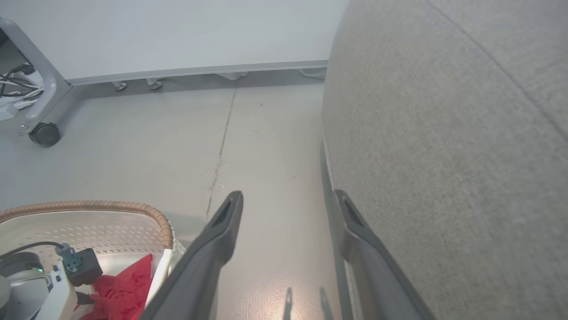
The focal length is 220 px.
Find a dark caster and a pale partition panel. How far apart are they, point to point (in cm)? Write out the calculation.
Dark caster: pixel (45, 134), depth ≈ 51.0 cm
Pale partition panel: pixel (177, 35), depth ≈ 49.5 cm
Offset across the image ≈ 40.1 cm
Depth offset = 51.0 - 49.5 = 1.5 cm
Straight-line distance = sqrt(offset across the image^2 + depth offset^2) = sqrt(40.1^2 + 1.5^2) = 40.1 cm
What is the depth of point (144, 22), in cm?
46.8
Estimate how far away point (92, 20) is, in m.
0.45
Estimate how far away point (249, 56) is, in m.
0.55
